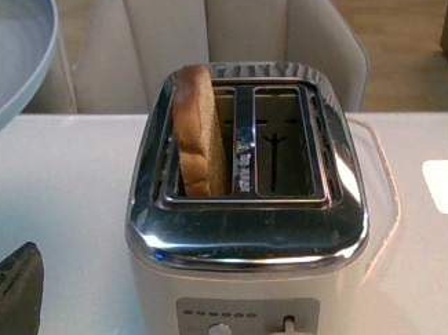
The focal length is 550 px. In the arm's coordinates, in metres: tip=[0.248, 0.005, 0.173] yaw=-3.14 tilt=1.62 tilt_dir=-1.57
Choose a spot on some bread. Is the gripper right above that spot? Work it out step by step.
Bread: at (193, 131)
Where the gripper would land: below the image
Gap right in the image ≈ -0.030 m
Gap up in the image ≈ 0.250 m
Image right, in the arm's axes = (cos(yaw), sin(yaw)) = (cos(-3.14), sin(-3.14)) = (-1.000, -0.002)
Image up, in the arm's axes = (-sin(yaw), cos(yaw)) = (0.002, -1.000)
Move = gap right · image right + gap up · image up = -0.030 · (-1.000, -0.002) + 0.250 · (0.002, -1.000) = (0.030, -0.250) m
Goal = tip + move = (0.248, 0.005) + (0.030, -0.250) = (0.278, -0.245) m
Length of the move = √(0.030² + (-0.250)²) = 0.252 m
Lined up (within 0.02 m)? 0.252 ≥ 0.02, so no
